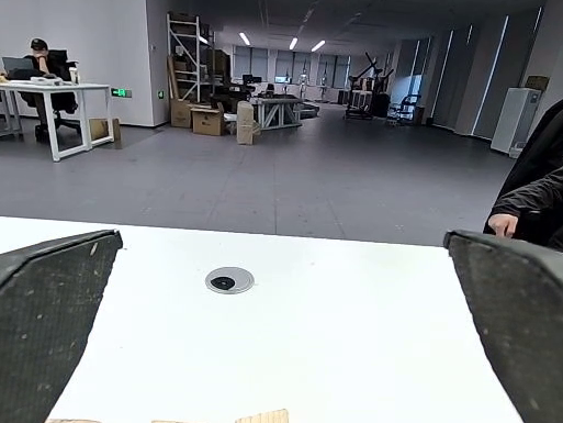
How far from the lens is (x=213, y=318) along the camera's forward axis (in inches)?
13.35

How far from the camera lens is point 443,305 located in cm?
38.5

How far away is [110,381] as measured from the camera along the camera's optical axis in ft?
0.865

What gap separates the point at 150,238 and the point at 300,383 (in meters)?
0.310

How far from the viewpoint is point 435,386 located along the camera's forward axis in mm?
280

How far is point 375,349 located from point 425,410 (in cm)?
6.5

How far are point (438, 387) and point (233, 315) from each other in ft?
0.654

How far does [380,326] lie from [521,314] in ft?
0.995

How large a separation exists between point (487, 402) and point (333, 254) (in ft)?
0.817

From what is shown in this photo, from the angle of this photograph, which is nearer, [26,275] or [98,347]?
[26,275]

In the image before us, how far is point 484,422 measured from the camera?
0.826 ft

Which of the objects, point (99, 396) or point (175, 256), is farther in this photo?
point (175, 256)

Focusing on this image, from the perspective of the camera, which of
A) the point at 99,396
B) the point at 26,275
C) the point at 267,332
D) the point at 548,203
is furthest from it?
the point at 548,203

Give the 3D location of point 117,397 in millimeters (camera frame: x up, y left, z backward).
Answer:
(-141, 124, -252)

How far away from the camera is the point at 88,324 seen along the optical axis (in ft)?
0.274

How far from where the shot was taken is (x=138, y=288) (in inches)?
14.76

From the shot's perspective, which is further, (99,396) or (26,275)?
(99,396)

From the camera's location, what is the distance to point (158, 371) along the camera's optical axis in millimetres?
275

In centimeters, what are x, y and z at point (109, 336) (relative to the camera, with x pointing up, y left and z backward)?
(-11.5, 15.8, -30.7)

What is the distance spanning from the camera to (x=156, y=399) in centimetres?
25.2

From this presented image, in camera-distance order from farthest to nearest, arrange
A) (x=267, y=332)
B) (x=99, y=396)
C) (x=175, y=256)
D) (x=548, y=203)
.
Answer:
1. (x=548, y=203)
2. (x=175, y=256)
3. (x=267, y=332)
4. (x=99, y=396)

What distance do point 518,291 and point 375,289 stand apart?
0.357 metres

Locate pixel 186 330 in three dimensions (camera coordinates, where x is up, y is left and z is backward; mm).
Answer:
(-115, 92, -321)
